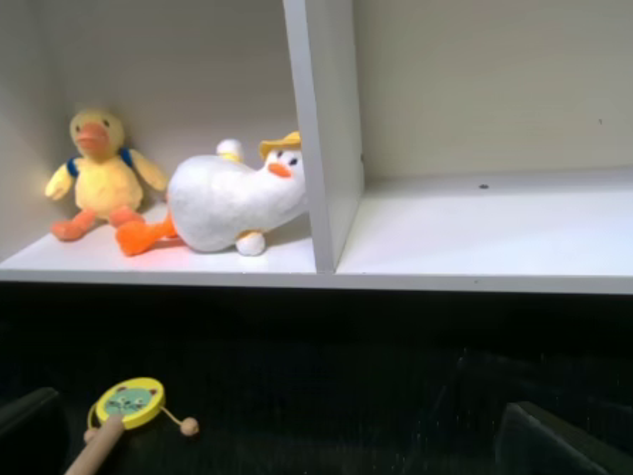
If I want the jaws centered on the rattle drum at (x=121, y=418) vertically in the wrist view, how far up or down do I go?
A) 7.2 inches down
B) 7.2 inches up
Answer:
A) 7.2 inches down
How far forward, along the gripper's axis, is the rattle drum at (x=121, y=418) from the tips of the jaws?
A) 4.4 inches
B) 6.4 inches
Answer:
B) 6.4 inches
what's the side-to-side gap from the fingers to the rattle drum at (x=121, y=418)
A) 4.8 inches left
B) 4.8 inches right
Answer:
A) 4.8 inches left
